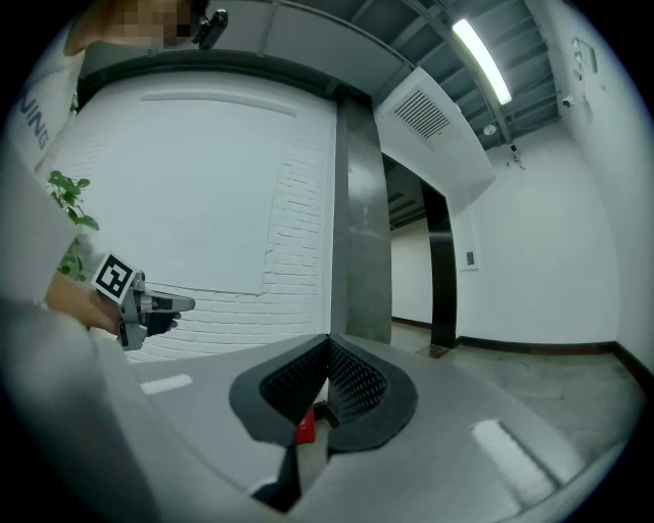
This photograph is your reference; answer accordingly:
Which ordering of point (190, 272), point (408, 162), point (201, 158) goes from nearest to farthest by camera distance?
point (190, 272), point (201, 158), point (408, 162)

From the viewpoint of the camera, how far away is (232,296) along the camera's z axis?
2.609 feet

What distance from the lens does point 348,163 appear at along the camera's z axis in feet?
3.31

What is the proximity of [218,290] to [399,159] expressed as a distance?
225.2 centimetres

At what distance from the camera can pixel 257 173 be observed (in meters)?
0.94

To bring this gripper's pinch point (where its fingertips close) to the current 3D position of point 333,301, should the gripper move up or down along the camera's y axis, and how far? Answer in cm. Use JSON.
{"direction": "down", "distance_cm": 22.0}

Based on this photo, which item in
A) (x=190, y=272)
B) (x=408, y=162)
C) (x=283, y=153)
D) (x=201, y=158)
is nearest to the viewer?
(x=190, y=272)

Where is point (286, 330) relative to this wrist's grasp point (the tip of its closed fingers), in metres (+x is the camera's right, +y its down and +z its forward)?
(-0.253, 0.389, 0.791)

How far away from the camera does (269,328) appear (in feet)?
2.81

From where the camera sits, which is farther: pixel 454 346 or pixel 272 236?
pixel 454 346

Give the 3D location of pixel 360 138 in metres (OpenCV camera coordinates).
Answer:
(0.274, -1.044, 1.115)

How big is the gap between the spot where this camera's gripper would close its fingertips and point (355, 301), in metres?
0.80

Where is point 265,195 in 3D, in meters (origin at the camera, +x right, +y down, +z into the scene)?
(-0.422, -0.429, 0.947)

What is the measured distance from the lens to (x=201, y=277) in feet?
2.40

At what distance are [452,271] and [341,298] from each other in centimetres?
204.7

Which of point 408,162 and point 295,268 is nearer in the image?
point 295,268

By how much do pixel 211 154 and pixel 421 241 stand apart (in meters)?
3.24

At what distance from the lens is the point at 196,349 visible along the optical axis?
65.4cm

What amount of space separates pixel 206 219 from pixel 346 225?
2.839 ft

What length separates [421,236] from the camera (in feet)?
8.83

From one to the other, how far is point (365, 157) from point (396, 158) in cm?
87.6

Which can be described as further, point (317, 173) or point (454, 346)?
point (454, 346)

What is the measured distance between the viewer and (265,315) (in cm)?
85.9

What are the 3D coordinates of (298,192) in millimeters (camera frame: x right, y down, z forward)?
(-213, -486, 1054)

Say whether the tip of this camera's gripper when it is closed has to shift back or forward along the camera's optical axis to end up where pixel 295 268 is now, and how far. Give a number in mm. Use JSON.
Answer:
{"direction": "forward", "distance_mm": 872}

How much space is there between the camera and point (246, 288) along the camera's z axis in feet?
2.74

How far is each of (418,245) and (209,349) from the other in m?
3.27
